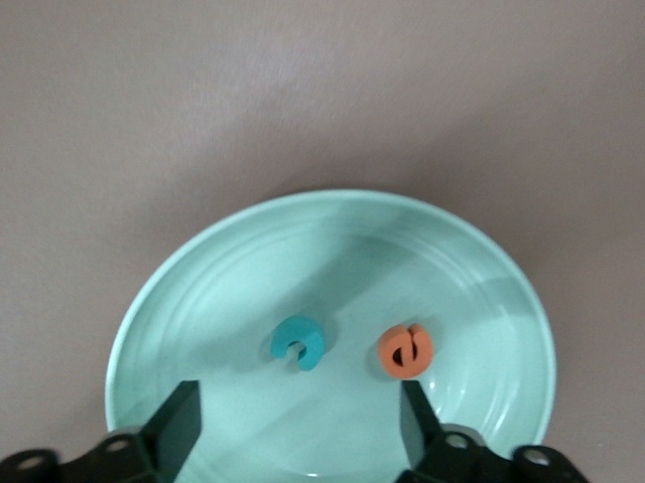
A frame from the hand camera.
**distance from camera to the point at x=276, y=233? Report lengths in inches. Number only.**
6.5

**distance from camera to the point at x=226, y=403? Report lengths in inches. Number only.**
7.4

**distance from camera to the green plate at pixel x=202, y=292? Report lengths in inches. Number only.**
6.7

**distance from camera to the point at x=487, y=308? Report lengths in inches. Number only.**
7.0

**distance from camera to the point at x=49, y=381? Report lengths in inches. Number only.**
7.3

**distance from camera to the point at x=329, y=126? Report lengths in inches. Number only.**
6.6

